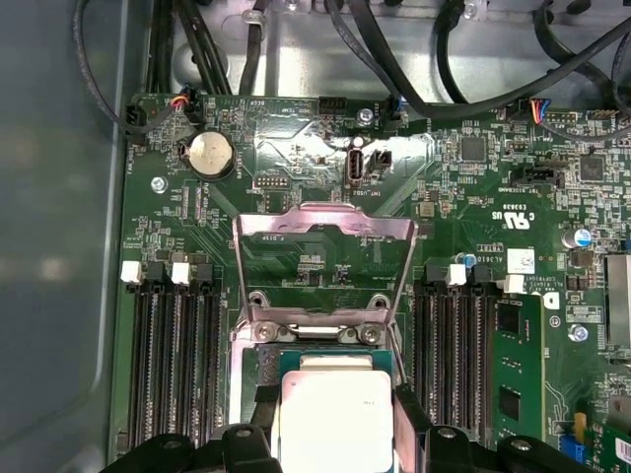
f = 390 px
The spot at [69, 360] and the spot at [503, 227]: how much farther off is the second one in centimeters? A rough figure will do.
4 cm.

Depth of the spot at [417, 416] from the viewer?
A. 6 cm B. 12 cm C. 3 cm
B

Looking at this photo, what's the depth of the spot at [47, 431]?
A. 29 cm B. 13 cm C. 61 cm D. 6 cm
B

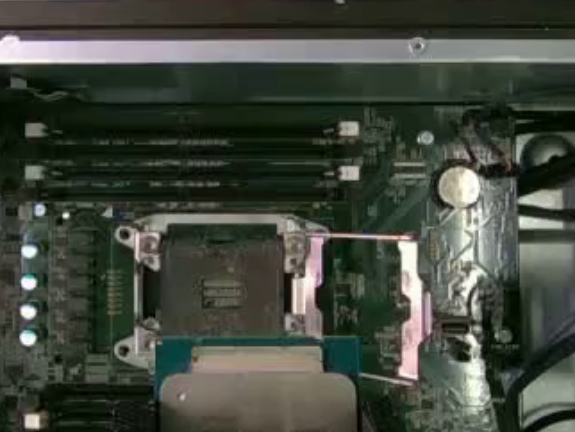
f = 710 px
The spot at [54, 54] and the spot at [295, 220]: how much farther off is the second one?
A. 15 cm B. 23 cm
A

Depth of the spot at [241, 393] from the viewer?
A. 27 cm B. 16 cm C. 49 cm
B

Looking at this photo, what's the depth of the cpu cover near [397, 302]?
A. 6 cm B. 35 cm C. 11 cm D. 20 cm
B

